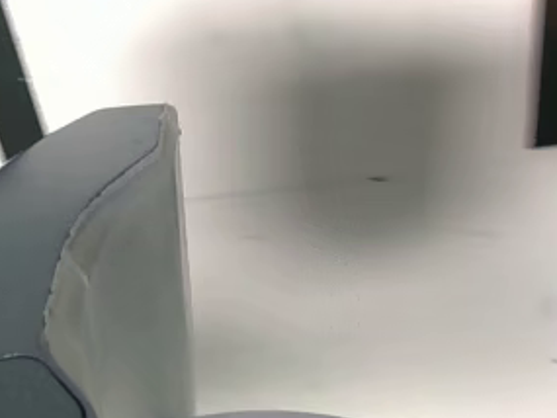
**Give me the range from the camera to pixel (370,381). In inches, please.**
13.8 in

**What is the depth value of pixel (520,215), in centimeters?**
30.3 cm

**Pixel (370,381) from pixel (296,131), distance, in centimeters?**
13.2 cm

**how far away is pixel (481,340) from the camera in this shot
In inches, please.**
13.3 in

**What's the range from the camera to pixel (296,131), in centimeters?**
27.6 cm

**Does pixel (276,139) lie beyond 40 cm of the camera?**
no

